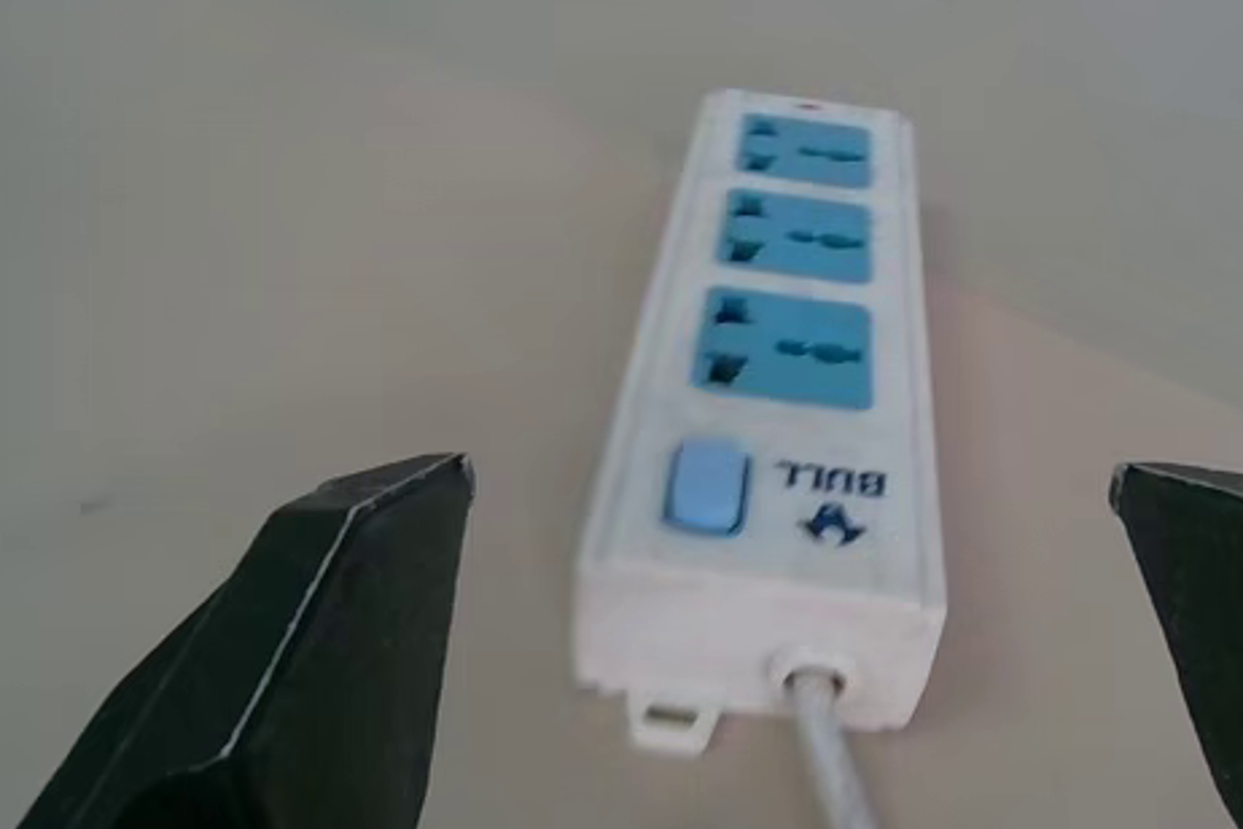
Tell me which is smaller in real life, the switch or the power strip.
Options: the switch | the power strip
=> the switch
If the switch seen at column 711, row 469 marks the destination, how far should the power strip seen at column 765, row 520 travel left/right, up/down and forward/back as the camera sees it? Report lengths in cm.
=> Left: 0.9 cm, then up: 0.8 cm, then forward: 0.4 cm.
